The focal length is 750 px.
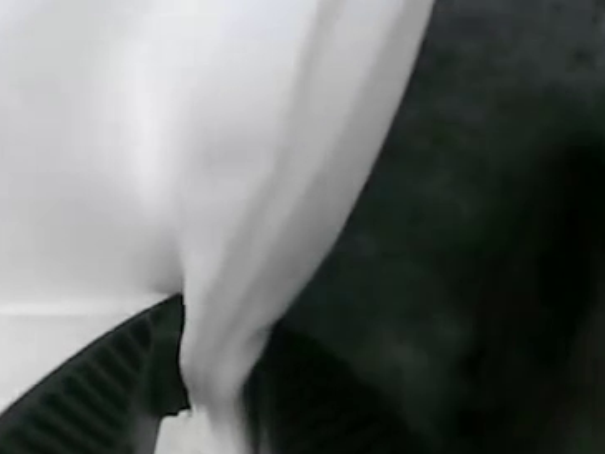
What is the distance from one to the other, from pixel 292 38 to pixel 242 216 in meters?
0.03

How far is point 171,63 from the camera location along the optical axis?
9.4cm

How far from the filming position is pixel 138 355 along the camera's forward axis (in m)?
0.11

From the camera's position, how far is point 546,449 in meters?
0.10

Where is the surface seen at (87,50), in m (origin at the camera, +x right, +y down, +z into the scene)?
(-0.028, -0.023, 0.094)

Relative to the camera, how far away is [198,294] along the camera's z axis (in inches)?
4.40

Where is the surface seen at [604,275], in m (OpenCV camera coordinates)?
(0.034, 0.006, 0.088)

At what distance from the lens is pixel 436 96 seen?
0.10 metres

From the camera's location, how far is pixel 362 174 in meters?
0.10

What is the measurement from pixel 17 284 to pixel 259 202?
43 mm

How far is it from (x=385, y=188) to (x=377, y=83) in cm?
1.8

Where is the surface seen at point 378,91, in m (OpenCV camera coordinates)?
(0.010, -0.017, 0.094)

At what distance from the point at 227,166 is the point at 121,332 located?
0.03 m

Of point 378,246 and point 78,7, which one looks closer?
point 78,7

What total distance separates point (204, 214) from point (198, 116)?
0.01 m

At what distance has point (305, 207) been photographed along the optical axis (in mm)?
102

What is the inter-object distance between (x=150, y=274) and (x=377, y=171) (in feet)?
0.13

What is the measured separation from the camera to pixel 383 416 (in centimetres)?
10.1

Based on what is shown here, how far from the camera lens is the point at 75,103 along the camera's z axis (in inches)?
3.88

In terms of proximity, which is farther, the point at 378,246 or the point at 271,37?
the point at 378,246
